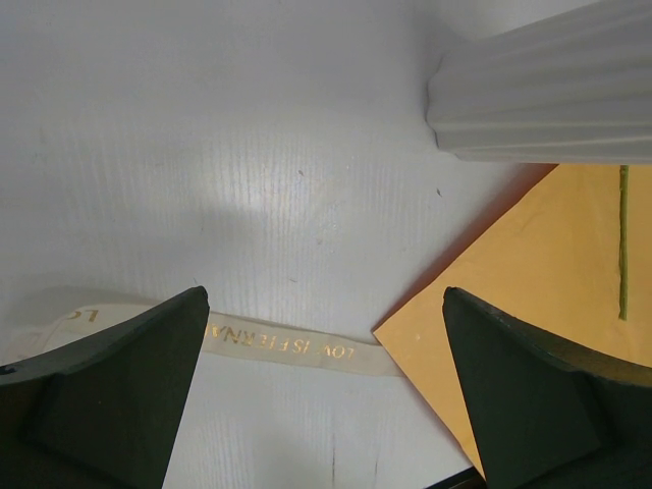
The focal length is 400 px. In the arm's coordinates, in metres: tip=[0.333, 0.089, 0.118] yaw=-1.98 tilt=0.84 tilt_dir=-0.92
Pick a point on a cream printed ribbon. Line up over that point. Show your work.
Cream printed ribbon: at (234, 336)
Where the gripper would land: (244, 253)
Error right in the image ≈ -0.007 m
Error up in the image ≈ -0.051 m
Image right, in the arm's axes = (cos(yaw), sin(yaw)) = (cos(-1.98), sin(-1.98)) = (-0.398, -0.917)
Image up, in the arm's axes = (-sin(yaw), cos(yaw)) = (0.917, -0.398)
Move = error right × image right + error up × image up = -0.007 × (-0.398, -0.917) + (-0.051) × (0.917, -0.398) = (-0.044, 0.027) m
New position = tip + move = (0.333, 0.089) + (-0.044, 0.027) = (0.289, 0.116) m
Length of the move = √((-0.044)² + 0.027²) = 0.052 m
Lined up to begin with (within 0.02 m)? 0.052 ≥ 0.02, so no
